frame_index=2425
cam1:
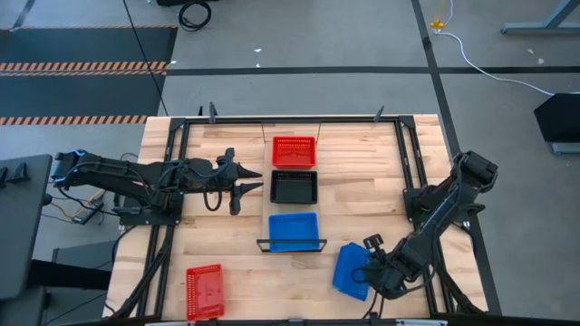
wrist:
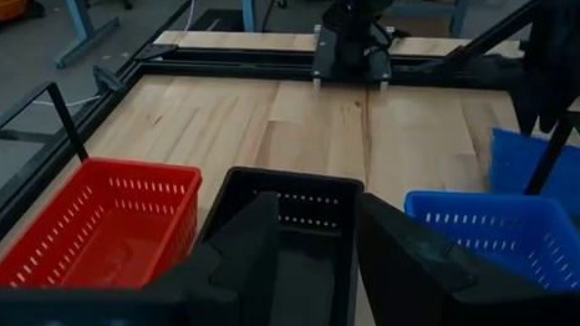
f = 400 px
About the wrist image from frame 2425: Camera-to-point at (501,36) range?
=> Approximately 57.8 cm
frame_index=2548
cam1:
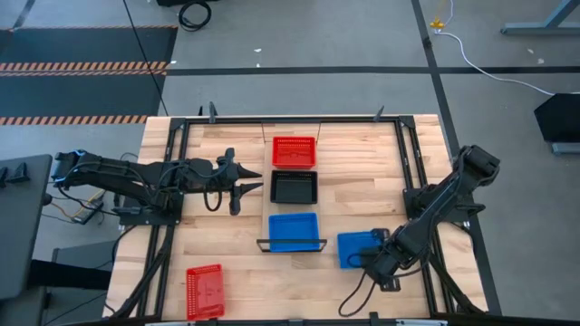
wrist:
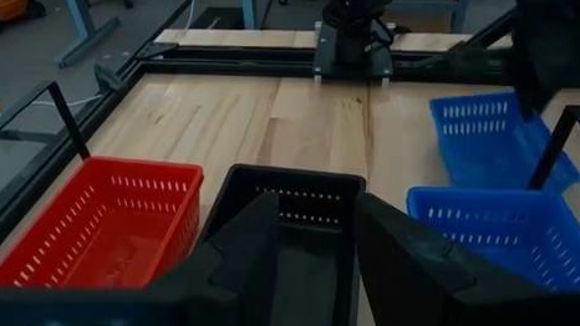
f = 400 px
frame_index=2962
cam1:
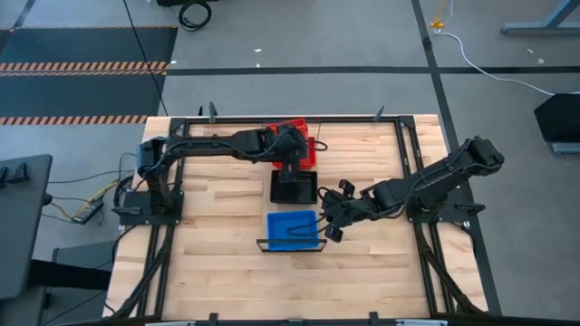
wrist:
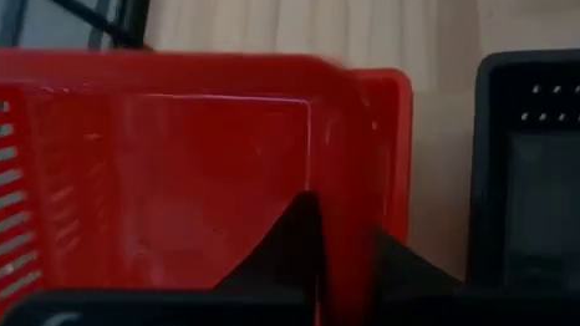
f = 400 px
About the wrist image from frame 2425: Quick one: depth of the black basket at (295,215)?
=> Approximately 36.5 cm
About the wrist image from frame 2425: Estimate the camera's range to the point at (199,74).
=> Approximately 69.2 cm
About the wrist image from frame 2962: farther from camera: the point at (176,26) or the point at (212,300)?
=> The point at (176,26)
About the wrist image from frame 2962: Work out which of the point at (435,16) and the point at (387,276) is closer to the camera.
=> The point at (387,276)
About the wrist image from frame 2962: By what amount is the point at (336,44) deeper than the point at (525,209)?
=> Approximately 10.0 cm
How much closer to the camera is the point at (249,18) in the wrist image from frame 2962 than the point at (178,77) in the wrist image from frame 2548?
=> 37.1 cm
